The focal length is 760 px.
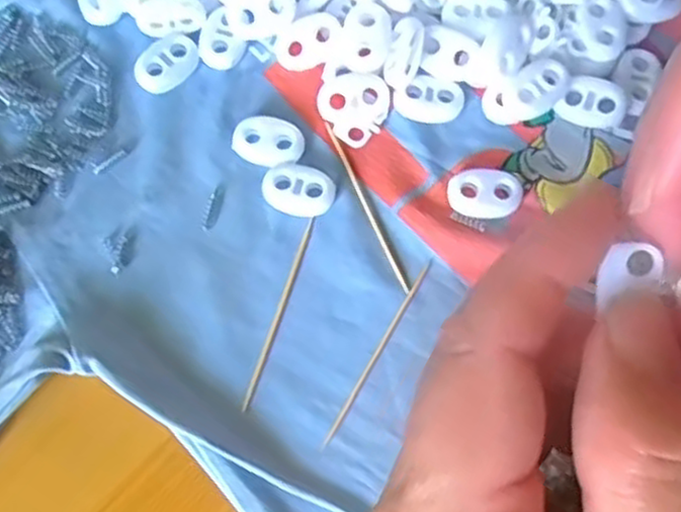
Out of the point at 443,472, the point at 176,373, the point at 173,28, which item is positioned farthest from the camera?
the point at 173,28

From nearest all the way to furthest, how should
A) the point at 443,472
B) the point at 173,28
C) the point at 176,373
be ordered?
the point at 443,472 → the point at 176,373 → the point at 173,28

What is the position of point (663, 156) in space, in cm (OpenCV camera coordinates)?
(5.5, -1.7, 12.9)

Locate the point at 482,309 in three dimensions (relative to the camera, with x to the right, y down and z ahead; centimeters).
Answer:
(2.5, 0.9, 13.4)

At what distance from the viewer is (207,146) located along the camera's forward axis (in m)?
0.241

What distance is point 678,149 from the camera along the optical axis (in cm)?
12.8

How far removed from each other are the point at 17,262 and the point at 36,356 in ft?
0.111

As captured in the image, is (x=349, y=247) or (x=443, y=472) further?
(x=349, y=247)

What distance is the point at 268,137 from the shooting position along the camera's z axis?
0.238 m

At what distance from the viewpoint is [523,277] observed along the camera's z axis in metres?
0.135

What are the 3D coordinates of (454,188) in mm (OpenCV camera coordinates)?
(35, -21, 233)

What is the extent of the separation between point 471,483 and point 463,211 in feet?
0.397

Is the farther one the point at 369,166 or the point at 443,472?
the point at 369,166

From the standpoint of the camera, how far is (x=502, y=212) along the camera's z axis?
0.761 ft

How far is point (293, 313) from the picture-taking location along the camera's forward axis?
0.750 ft

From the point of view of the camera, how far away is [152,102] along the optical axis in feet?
0.806

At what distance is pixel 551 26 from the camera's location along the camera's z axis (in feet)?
0.783

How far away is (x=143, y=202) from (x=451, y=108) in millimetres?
102

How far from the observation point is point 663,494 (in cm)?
12.3

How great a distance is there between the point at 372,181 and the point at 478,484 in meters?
0.131

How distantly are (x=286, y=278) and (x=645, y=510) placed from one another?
0.429 ft
